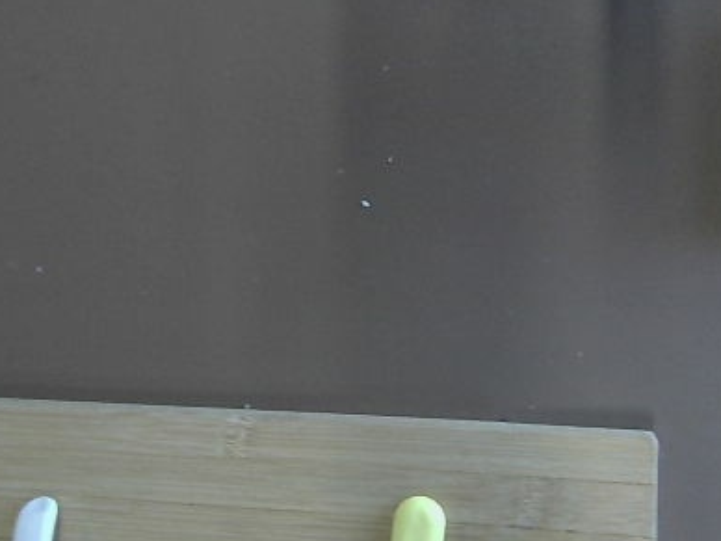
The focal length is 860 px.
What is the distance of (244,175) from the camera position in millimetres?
418

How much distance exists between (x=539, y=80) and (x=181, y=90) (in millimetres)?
172

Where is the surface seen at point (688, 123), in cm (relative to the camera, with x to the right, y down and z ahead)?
(14.5, -6.5, 36.9)

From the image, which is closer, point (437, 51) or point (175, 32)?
point (437, 51)

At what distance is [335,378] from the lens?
40.4 cm

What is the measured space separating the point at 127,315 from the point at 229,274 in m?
0.055

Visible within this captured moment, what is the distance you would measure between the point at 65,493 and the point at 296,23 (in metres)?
0.246

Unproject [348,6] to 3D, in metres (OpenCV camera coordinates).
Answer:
(-0.005, -0.124, 0.407)

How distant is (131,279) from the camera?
0.430 meters

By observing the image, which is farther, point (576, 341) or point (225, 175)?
point (225, 175)

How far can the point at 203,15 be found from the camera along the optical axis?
424 mm

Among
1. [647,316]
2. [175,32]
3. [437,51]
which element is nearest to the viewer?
[647,316]

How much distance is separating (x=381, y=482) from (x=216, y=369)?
98mm

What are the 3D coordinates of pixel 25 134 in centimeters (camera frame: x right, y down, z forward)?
(-16.5, -6.7, 44.5)

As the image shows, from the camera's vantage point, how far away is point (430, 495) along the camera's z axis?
377 mm

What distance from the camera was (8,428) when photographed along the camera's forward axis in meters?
0.425

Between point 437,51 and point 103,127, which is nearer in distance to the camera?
point 437,51

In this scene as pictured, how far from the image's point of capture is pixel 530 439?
0.367 metres

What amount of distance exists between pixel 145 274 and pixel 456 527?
0.624ft

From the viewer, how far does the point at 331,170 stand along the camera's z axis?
0.407 meters

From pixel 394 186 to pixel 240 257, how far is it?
8.1 centimetres

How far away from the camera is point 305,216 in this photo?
1.345ft

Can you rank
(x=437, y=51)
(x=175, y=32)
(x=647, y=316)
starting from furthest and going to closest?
1. (x=175, y=32)
2. (x=437, y=51)
3. (x=647, y=316)
